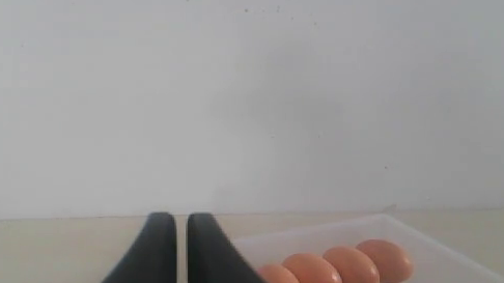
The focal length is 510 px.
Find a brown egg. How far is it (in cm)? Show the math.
Position in the image: (391, 260)
Endpoints: (376, 266), (401, 248)
Span in pixels = sqrt((401 - 376)**2 + (266 - 248)**2) = 31 px
Physical span ~ 3.1 cm
Distance = focal length * physical span / span in pixels = 510 * 3.1 / 31 = 51.0 cm
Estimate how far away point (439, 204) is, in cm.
73.3
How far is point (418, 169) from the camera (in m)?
0.71
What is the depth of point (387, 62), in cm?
64.9
